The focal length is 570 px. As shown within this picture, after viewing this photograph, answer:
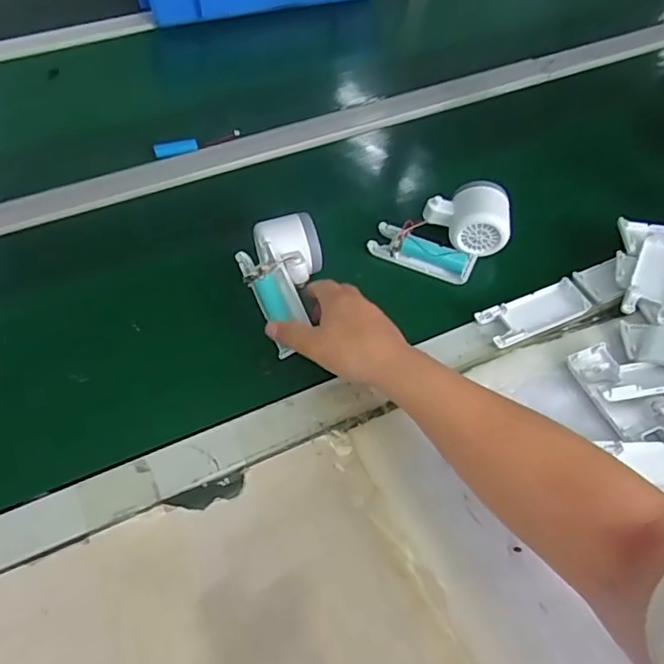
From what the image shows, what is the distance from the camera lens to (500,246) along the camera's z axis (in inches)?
22.08

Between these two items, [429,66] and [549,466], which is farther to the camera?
[429,66]

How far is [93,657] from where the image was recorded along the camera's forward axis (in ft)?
1.253

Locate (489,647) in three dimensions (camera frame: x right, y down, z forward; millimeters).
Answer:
(104, 209, 376)

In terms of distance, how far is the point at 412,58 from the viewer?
1.057 metres

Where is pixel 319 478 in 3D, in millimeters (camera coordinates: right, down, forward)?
(-10, 114, 444)

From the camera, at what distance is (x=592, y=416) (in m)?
0.468

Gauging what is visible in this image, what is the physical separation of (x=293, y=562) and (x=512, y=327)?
275mm

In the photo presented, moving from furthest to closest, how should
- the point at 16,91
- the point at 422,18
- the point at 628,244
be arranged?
the point at 422,18, the point at 16,91, the point at 628,244

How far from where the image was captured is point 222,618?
15.36 inches

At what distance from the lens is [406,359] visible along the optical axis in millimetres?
402

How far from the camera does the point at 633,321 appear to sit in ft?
1.710

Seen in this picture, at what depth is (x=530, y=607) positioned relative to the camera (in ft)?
1.283

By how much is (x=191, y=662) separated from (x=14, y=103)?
0.701 metres

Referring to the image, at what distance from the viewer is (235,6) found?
2.662 ft

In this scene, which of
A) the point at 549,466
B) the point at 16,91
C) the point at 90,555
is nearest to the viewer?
the point at 549,466

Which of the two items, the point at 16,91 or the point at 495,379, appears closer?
the point at 495,379

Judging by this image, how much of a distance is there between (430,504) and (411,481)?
0.022 m

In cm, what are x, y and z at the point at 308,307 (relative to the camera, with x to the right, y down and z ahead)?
(-2.1, -2.2, 50.4)

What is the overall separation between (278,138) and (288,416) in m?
0.357

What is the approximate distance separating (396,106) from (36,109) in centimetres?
45.7

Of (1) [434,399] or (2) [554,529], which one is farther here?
(1) [434,399]

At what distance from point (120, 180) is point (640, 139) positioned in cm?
74.0
